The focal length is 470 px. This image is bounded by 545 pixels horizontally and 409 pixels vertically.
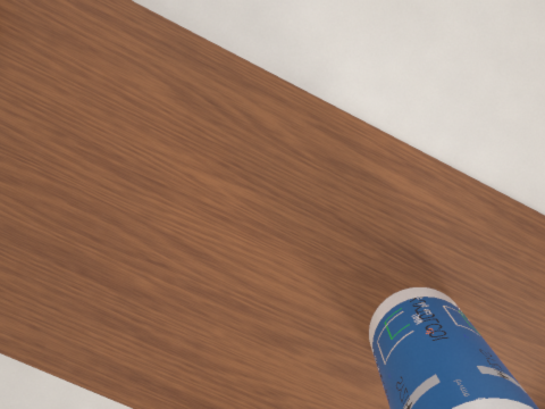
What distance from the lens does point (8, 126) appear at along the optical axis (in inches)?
11.23

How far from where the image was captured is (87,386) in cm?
32.1

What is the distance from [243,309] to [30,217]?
0.469ft

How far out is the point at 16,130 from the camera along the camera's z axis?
0.936 feet

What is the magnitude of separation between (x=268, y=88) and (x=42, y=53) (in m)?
0.130

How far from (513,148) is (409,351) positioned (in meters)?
0.139

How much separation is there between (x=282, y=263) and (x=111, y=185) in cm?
11.4

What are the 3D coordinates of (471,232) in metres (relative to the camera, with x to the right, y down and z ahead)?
(0.125, 0.017, 0.286)

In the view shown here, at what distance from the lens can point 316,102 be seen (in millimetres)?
274

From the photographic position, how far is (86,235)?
0.298m

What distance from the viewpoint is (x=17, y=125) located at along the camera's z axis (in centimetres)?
28.5

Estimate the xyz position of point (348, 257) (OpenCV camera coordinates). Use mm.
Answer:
(48, 33, 293)

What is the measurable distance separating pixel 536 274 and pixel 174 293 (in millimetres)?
232

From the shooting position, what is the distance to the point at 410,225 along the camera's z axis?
0.287m

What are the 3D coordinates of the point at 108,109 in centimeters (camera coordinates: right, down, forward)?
(-9.5, -5.5, 28.0)

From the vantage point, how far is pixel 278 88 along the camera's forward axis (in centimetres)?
27.3

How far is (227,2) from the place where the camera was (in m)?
0.266

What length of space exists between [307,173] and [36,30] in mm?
173
